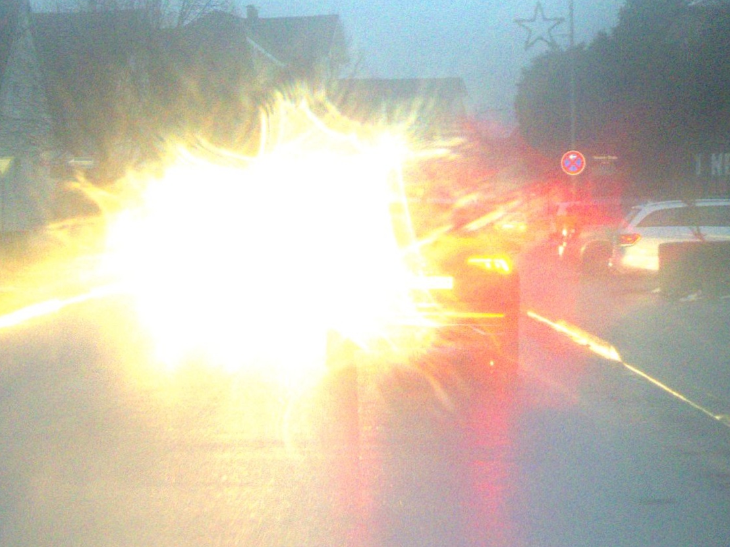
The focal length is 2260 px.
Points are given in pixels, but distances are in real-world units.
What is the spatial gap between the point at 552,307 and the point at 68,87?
49657 mm

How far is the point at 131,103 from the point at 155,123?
2524mm

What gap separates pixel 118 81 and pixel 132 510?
5752 centimetres

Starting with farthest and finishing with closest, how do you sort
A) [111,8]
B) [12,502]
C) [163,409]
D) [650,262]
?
[111,8], [650,262], [163,409], [12,502]

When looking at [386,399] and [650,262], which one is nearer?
[386,399]

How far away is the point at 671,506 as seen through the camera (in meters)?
11.6

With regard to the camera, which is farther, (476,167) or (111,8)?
(111,8)

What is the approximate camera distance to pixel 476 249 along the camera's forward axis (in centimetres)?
2004

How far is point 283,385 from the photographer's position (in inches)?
793

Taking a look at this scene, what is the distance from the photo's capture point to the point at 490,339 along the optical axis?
787 inches

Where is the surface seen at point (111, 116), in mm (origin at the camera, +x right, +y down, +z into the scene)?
(-7284, -4493, 65188)

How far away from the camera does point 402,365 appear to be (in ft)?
65.8

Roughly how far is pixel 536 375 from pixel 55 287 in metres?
24.2

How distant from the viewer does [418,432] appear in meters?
20.0

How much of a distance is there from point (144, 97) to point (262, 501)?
2246 inches

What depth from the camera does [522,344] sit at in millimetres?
20066

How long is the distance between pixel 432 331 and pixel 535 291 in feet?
3.22

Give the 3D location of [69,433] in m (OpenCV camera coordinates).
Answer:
(-1.99, 1.07, 15.32)

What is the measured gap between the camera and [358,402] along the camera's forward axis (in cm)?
2006

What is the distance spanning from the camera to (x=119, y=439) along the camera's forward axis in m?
15.2

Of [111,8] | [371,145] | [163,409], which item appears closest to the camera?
[163,409]

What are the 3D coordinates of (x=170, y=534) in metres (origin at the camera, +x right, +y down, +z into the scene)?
(-0.91, 1.21, 10.63)
